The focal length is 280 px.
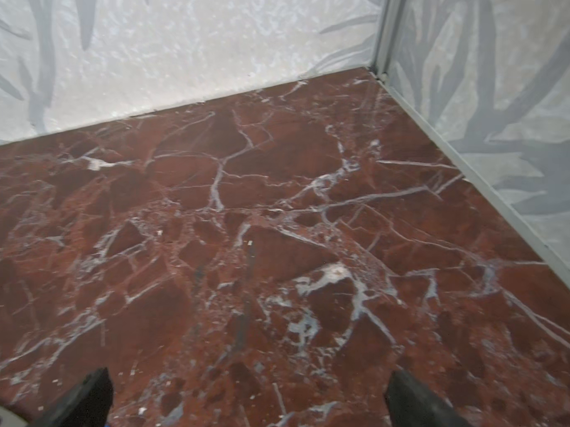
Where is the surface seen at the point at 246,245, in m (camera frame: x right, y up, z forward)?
(-0.041, -0.031, 0.285)

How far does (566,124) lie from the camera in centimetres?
30.8

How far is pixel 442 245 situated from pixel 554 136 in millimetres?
154

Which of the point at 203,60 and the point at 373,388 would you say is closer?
the point at 373,388

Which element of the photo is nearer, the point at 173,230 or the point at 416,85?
the point at 173,230

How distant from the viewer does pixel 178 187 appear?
0.334 meters

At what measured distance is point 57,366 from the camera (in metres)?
0.209

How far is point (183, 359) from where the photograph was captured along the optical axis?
21.7 centimetres

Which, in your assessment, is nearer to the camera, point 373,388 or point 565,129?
point 373,388

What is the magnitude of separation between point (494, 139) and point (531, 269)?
0.169 metres

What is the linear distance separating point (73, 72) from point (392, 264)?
1.685 feet

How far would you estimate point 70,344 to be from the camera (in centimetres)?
22.0

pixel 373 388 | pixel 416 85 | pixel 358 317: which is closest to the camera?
pixel 373 388

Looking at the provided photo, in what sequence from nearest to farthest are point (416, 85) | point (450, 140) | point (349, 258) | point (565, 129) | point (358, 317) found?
1. point (358, 317)
2. point (349, 258)
3. point (565, 129)
4. point (450, 140)
5. point (416, 85)

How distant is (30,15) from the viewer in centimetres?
34.4

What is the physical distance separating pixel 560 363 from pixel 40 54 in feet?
2.164

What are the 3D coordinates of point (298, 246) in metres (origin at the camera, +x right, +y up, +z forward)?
(0.011, -0.031, 0.285)

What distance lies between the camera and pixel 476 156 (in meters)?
0.403

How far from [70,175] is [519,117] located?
1.797ft

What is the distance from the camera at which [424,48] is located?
1.494 ft

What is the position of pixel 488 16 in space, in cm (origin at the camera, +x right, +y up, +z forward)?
(22.3, 20.6, 35.9)

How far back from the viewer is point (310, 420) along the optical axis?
19.7cm

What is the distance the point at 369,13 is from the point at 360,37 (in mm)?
32
